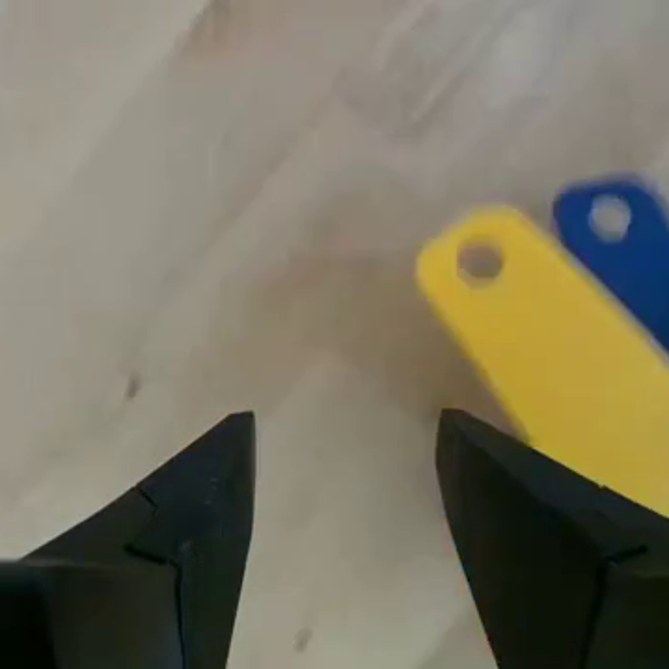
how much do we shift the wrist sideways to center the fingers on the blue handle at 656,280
78 millimeters right
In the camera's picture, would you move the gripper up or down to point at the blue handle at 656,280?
up
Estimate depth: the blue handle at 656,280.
147 millimeters
